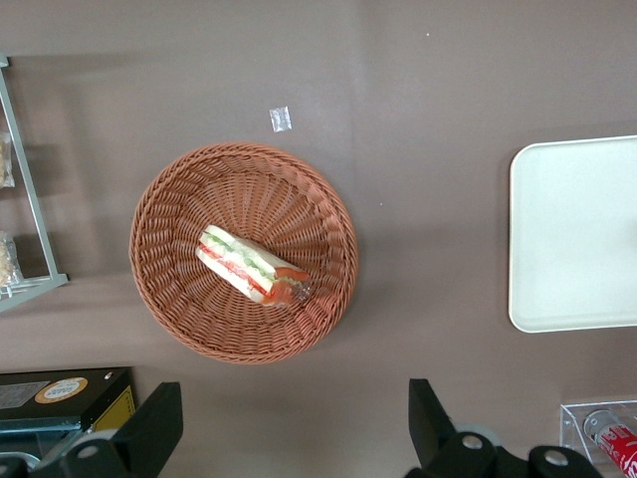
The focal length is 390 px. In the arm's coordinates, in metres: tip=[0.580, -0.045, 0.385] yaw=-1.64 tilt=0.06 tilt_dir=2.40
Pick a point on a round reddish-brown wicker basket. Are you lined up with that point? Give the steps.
Round reddish-brown wicker basket: at (260, 193)
Where the gripper would land: (320, 226)
Gap right in the image: about -0.081 m
Gap up in the image: about 0.044 m
Image right, in the arm's axes = (cos(yaw), sin(yaw)) = (cos(-1.64), sin(-1.64)) = (-0.069, -0.998)
Image up, in the arm's axes = (-sin(yaw), cos(yaw)) = (0.998, -0.069)
Move = gap right * image right + gap up * image up = -0.081 * (-0.069, -0.998) + 0.044 * (0.998, -0.069) = (0.050, 0.078) m
Target = tip + move = (0.580, -0.045) + (0.050, 0.078) = (0.630, 0.033) m
Length of the move = sqrt(0.050^2 + 0.078^2) = 0.093 m
Lined up (within 0.02 m)? 0.093 >= 0.02, so no
